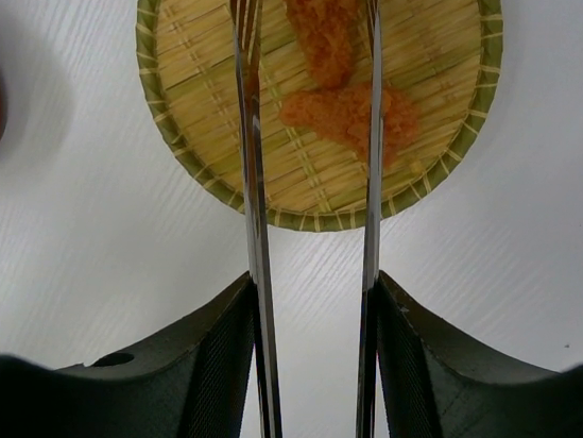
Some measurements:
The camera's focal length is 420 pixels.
How far must the jaws travel forward to reach the level of the woven yellow plate at column 443, row 21? Answer in centimeters.
Answer: 12.0cm
The woven yellow plate at column 443, row 21 on the left side of the tool?
Answer: no
